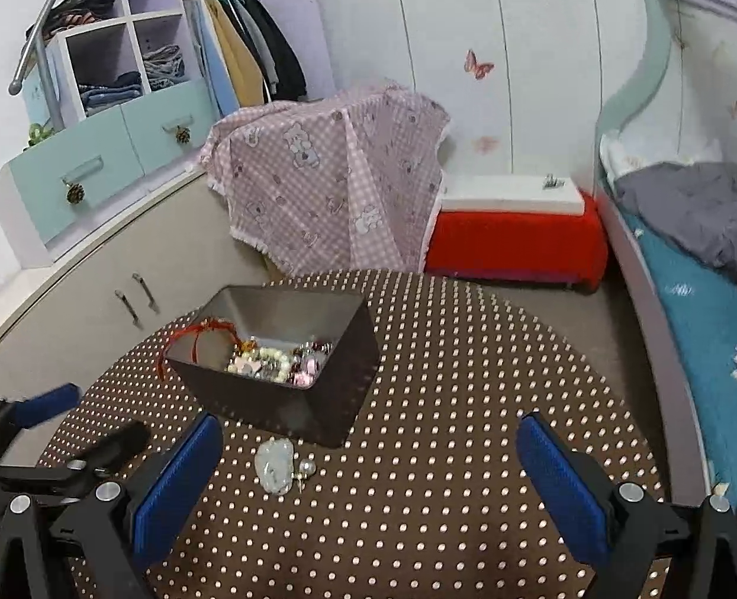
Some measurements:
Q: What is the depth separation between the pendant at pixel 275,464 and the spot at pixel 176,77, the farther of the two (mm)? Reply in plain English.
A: The depth gap between the pendant at pixel 275,464 and the farther spot at pixel 176,77 is 715 mm.
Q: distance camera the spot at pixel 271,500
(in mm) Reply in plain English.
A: From the look of it, the spot at pixel 271,500 is 211 mm from the camera.
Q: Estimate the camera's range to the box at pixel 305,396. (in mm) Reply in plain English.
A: In camera coordinates, the box at pixel 305,396 has a depth of 203 mm.
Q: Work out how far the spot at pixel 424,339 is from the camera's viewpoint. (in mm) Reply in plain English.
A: Looking through the camera, the spot at pixel 424,339 is about 309 mm away.
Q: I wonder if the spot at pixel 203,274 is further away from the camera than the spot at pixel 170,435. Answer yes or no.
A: Yes
